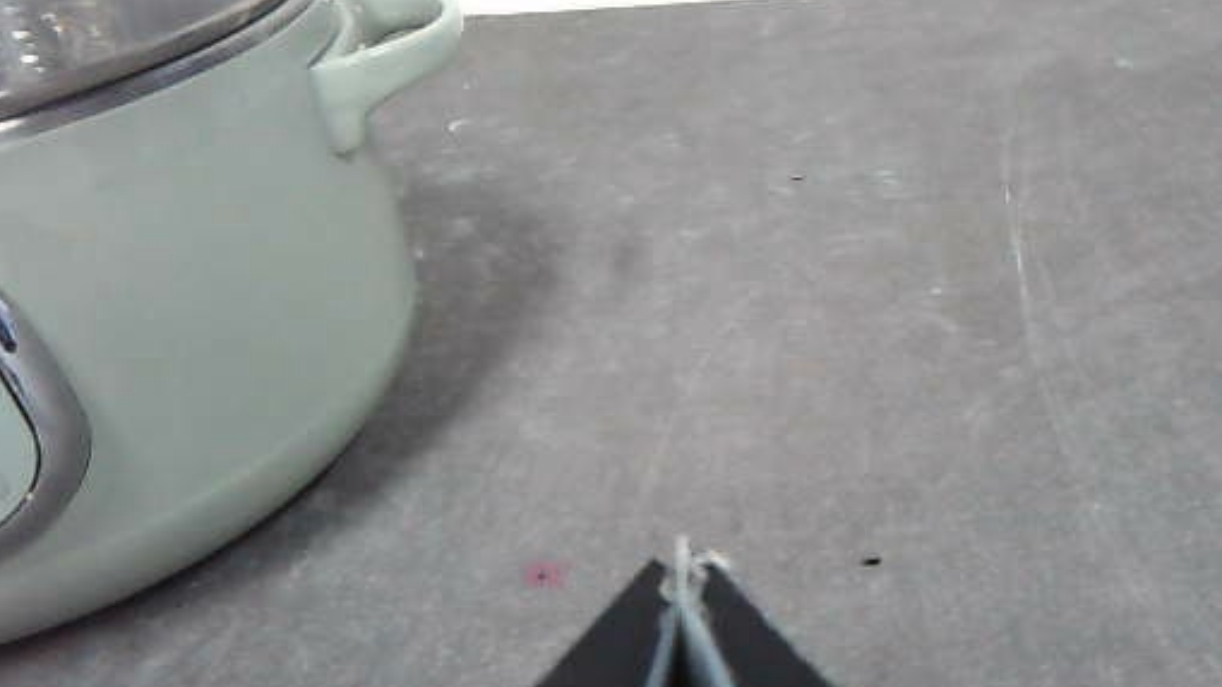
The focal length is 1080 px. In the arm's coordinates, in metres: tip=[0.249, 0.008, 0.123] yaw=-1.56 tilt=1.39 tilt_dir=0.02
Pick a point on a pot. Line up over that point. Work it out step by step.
Pot: pixel (171, 354)
Going straight down, the gripper lands: below the picture
Gap right in the picture ≈ -0.122 m
Gap up in the picture ≈ 0.115 m
Picture right, in the arm's axes = (cos(yaw), sin(yaw)) = (cos(-1.56), sin(-1.56)) = (0.011, -1.000)
Picture up, in the arm's axes = (-sin(yaw), cos(yaw)) = (1.000, 0.011)
Move = gap right × picture right + gap up × picture up = -0.122 × (0.011, -1.000) + 0.115 × (1.000, 0.011) = (0.114, 0.123) m
Target = tip + move = (0.249, 0.008) + (0.114, 0.123) = (0.363, 0.131) m
Distance to move = √(0.114² + 0.123²) = 0.168 m
Lined up to begin with (within 0.02 m)? 0.168 ≥ 0.02, so no
